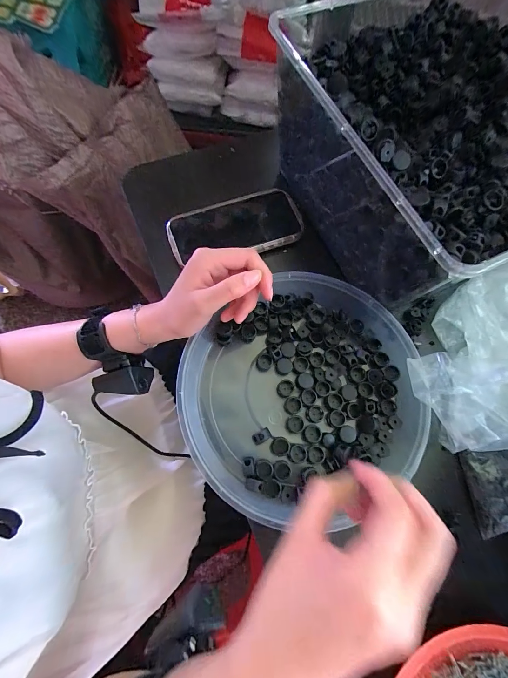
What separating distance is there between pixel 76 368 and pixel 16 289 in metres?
0.93

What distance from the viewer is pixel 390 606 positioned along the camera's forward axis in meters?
0.13

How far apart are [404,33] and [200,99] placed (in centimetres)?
58.5

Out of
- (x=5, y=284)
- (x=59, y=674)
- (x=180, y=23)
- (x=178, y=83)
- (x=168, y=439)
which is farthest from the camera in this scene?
(x=5, y=284)

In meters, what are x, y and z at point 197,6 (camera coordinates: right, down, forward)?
(-0.115, -0.680, 0.587)

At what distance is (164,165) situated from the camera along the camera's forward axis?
0.39 m

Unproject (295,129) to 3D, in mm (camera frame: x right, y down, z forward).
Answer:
(45, -231, 316)

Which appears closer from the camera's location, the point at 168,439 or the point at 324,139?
the point at 324,139

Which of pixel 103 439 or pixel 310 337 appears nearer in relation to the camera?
pixel 310 337

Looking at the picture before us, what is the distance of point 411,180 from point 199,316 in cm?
21.8

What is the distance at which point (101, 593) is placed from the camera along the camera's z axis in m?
0.30

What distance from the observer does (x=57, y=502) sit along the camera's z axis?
23.8 cm

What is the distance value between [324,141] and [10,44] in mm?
466

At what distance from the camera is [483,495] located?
10.49 inches

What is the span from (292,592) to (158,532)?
0.894 feet

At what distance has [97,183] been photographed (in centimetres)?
52.0

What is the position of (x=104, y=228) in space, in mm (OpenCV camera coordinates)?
(-311, -229, 597)

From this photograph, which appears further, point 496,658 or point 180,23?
point 180,23

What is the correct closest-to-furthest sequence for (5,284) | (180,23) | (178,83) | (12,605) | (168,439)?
(12,605), (168,439), (180,23), (178,83), (5,284)

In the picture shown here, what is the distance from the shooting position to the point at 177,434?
1.535 ft

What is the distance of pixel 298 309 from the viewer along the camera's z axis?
32.9 cm

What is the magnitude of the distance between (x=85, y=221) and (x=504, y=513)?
2.464 ft

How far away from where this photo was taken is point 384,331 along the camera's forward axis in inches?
13.15
